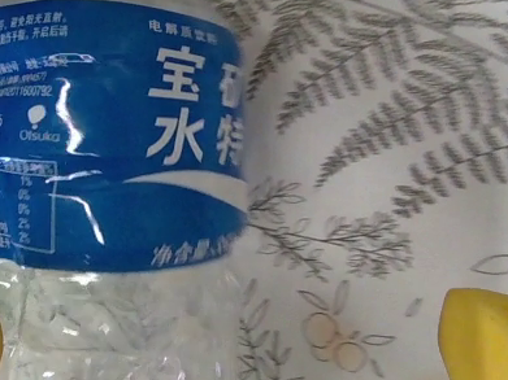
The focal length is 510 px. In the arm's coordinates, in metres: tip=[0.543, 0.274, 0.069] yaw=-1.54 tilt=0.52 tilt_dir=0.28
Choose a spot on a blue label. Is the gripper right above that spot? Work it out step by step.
Blue label: pixel (94, 110)
Where the gripper would land: (243, 259)
Gap right in the image ≈ -0.022 m
Gap up in the image ≈ 0.038 m
Image right, in the arm's axes = (cos(yaw), sin(yaw)) = (cos(-1.54), sin(-1.54)) = (0.031, -1.000)
Image up, in the arm's axes = (-sin(yaw), cos(yaw)) = (1.000, 0.031)
Move = gap right * image right + gap up * image up = -0.022 * (0.031, -1.000) + 0.038 * (1.000, 0.031) = (0.037, 0.023) m
Target = tip + move = (0.543, 0.274) + (0.037, 0.023) = (0.580, 0.297) m
Distance to move = sqrt(0.037^2 + 0.023^2) = 0.044 m
Lined up (within 0.02 m)? 0.044 >= 0.02, so no
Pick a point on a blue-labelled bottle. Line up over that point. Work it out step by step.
Blue-labelled bottle: pixel (94, 74)
Where the gripper would land: (243, 259)
Gap right in the image ≈ -0.023 m
Gap up in the image ≈ 0.045 m
Image right, in the arm's axes = (cos(yaw), sin(yaw)) = (cos(-1.54), sin(-1.54)) = (0.031, -1.000)
Image up, in the arm's axes = (-sin(yaw), cos(yaw)) = (1.000, 0.031)
Move = gap right * image right + gap up * image up = -0.023 * (0.031, -1.000) + 0.045 * (1.000, 0.031) = (0.044, 0.024) m
Target = tip + move = (0.543, 0.274) + (0.044, 0.024) = (0.587, 0.298) m
Distance to move = sqrt(0.044^2 + 0.024^2) = 0.050 m
Lined up before the move (within 0.02 m)? 0.050 >= 0.02, so no
